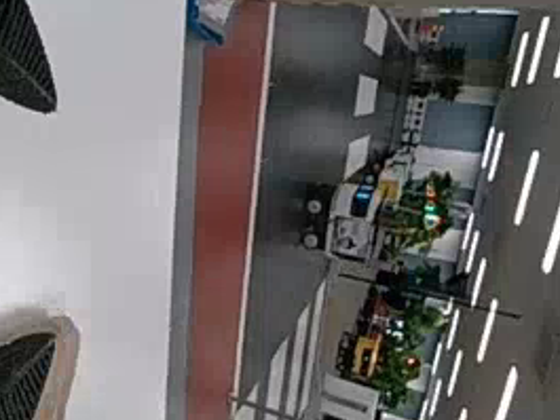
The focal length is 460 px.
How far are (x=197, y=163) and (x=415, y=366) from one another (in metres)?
9.896

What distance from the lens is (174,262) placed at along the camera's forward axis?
2285 millimetres

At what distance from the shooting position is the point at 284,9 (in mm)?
3187

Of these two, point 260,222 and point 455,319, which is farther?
point 455,319

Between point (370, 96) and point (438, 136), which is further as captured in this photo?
point (438, 136)

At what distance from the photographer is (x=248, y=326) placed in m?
3.737

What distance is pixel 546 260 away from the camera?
19.777 ft

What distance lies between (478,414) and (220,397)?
6.414 meters

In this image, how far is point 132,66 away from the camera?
41.2 centimetres

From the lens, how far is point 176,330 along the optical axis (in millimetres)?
2441

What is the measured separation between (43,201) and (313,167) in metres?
4.633

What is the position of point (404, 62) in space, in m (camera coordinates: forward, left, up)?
(11.956, -3.092, 3.723)

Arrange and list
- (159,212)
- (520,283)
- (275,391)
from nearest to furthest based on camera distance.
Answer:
(159,212)
(275,391)
(520,283)

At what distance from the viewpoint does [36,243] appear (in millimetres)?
341

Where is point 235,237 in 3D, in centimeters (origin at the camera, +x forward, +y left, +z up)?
(307.3, 30.7, -18.6)

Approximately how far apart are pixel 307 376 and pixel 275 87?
5.001 meters

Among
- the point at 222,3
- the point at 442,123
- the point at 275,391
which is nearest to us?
the point at 222,3

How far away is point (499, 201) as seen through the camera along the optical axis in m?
10.521

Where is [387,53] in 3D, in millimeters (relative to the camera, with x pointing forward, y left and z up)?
(9112, -2039, 3009)

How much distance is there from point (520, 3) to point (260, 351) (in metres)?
3.306

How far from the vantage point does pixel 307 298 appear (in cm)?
599.7

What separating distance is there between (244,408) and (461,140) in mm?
12903

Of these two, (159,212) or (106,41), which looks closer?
(106,41)
